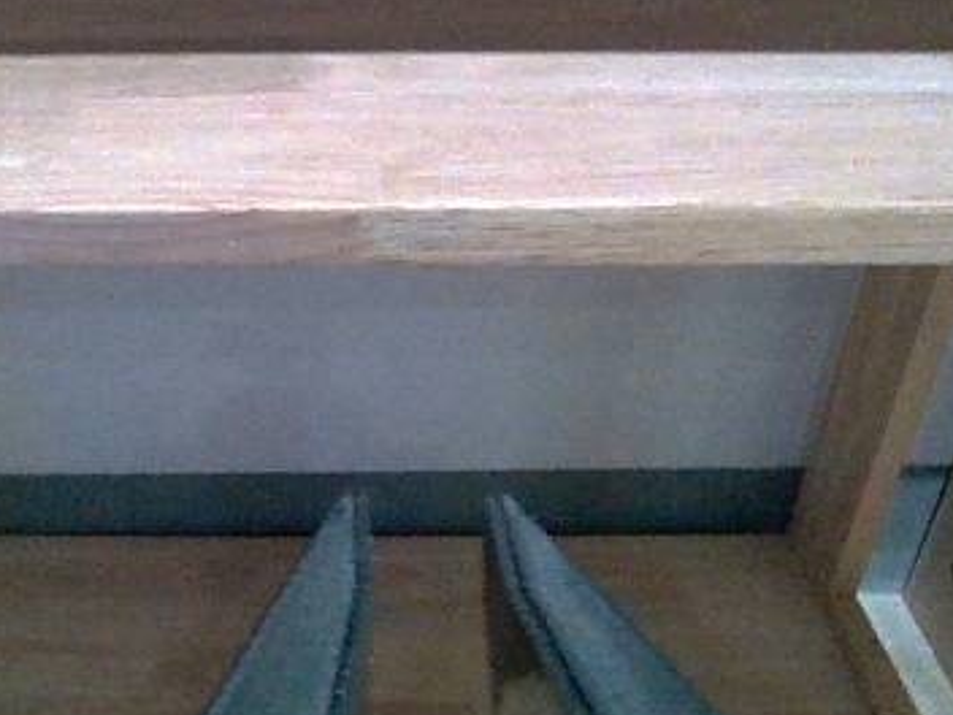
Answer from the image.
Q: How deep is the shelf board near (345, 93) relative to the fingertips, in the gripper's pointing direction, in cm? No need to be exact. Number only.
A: 24
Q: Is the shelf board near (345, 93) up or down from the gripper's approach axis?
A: down
